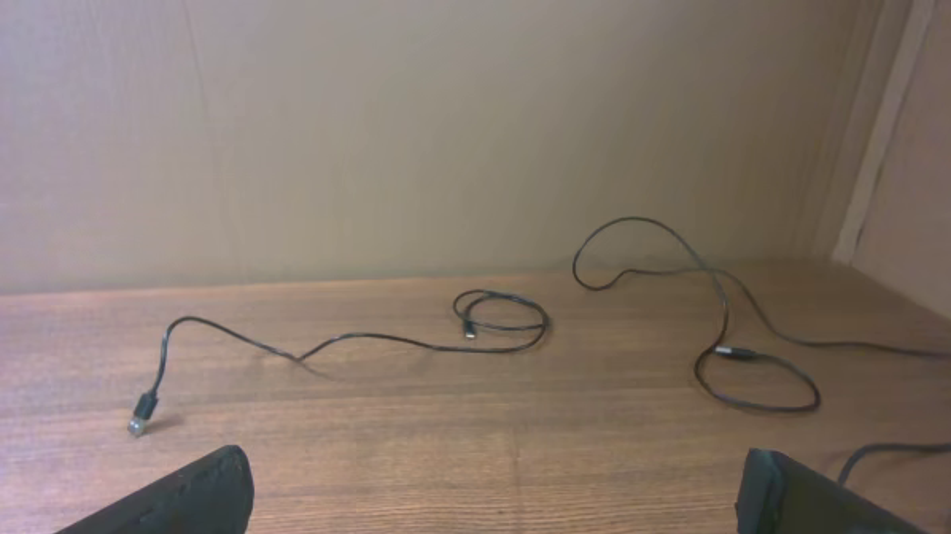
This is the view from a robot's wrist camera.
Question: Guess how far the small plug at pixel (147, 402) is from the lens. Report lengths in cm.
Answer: 38.1 cm.

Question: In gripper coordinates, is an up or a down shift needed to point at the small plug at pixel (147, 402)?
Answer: Down.

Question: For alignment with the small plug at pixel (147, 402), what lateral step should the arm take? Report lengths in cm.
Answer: Left 26.8 cm.

